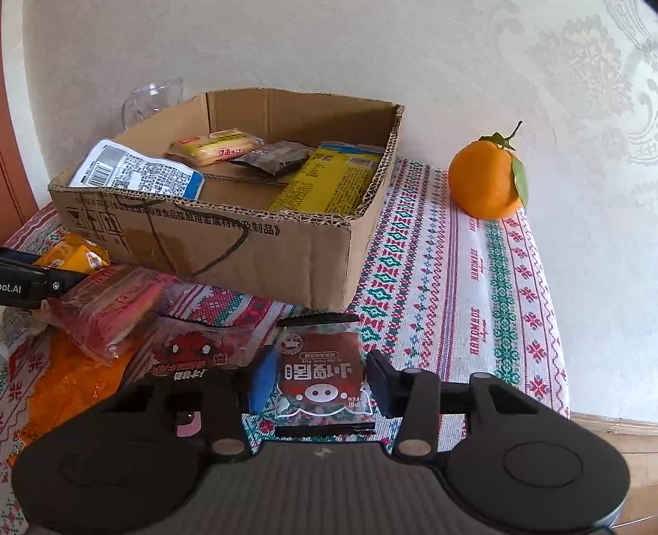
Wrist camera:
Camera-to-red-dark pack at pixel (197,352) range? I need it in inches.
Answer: 5.8
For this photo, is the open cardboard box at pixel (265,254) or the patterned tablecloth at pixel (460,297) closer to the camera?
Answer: open cardboard box
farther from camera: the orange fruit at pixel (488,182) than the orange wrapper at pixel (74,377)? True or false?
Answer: True.
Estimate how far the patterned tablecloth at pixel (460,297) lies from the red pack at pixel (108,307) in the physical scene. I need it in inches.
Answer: 9.0
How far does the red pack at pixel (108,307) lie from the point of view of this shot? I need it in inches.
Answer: 5.6
